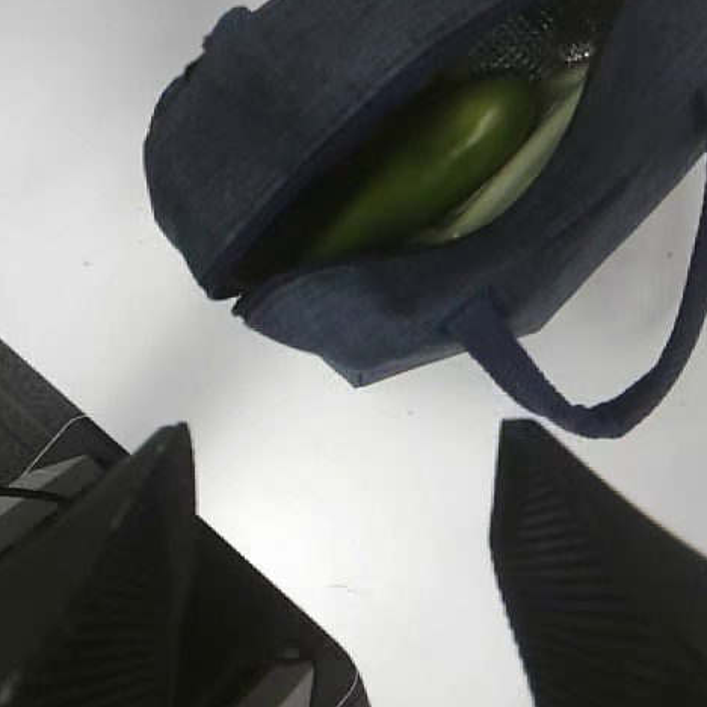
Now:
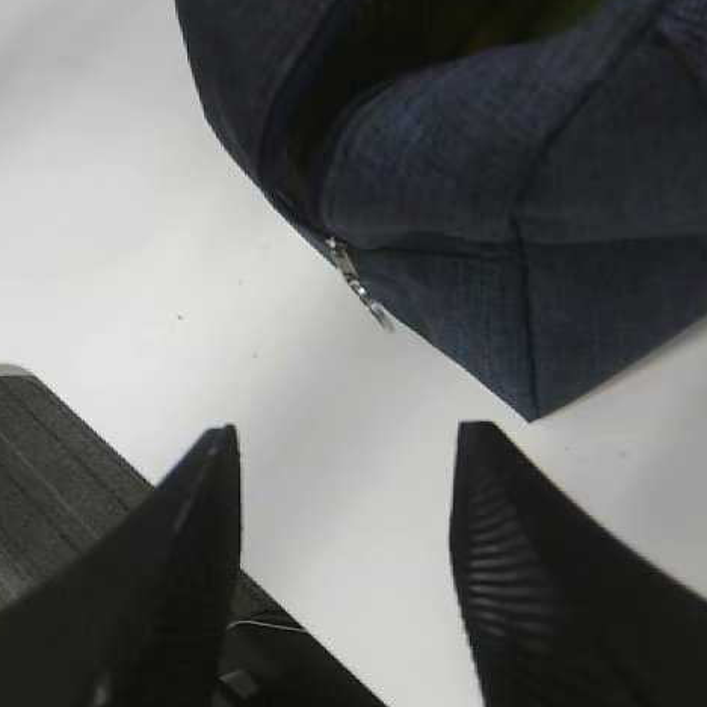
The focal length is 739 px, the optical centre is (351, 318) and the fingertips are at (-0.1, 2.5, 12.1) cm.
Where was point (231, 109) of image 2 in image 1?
[185, 247]
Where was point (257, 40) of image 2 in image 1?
[211, 216]
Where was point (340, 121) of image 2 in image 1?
[267, 287]
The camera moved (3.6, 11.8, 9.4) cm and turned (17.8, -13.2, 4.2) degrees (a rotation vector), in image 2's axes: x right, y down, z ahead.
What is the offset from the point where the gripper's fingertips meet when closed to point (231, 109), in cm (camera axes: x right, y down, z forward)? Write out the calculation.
In image 1: (185, 247)
Lens distortion: small
Without the rotation = (185, 247) rotated by (-17.8, 13.2, -4.2) degrees = (361, 485)
Parallax in y = 485 - 109 = 376 px
Pixels from centre = 485 - 318 = 167 px
Depth = (focal length * move down - pixels from centre * move ahead) / parallax = (739 * 11.8 - 167 * 9.4) / 376 = (8720.2 - 1569.8) / 376 = 7150.4 / 376 = 19.0 cm
Right of the camera = (x - centre x) * depth / focal length = (231 - 351) * 19.0 / 739 = -3.1 cm
Down from the camera = (y - centre y) * depth / focal length = (109 - 318) * 19.0 / 739 = -5.4 cm
From the fingertips = (right, down, depth) - fingertips = (-3.1, -5.4, 19.0) - (-0.1, 2.5, 12.1) = (-3.0, -7.9, 6.9) cm
Is that point where the fingertips would close? no
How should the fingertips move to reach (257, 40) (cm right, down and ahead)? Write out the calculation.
In image 1: (211, 216)
Lens distortion: small
Without the rotation = (211, 216) rotated by (-17.8, 13.2, -4.2) degrees = (385, 452)
Parallax in y = 452 - 40 = 412 px
Pixels from centre = 452 - 318 = 134 px
Depth = (focal length * move down - pixels from centre * move ahead) / parallax = (739 * 11.8 - 134 * 9.4) / 412 = (8720.2 - 1259.6) / 412 = 7460.6 / 412 = 18.1 cm
Right of the camera = (x - centre x) * depth / focal length = (257 - 351) * 18.1 / 739 = -2.3 cm
Down from the camera = (y - centre y) * depth / focal length = (40 - 318) * 18.1 / 739 = -6.8 cm
From the fingertips = (right, down, depth) - fingertips = (-2.3, -6.8, 18.1) - (-0.1, 2.5, 12.1) = (-2.2, -9.3, 6.0) cm
Is that point where the fingertips would close? no
